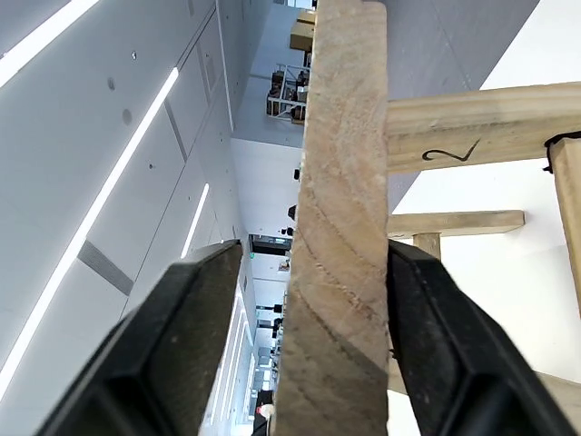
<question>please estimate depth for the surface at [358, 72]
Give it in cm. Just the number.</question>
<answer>9.4</answer>
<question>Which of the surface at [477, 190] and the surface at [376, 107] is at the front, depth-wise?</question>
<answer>surface at [376, 107]</answer>
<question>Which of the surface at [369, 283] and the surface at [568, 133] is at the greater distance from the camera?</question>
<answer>surface at [568, 133]</answer>
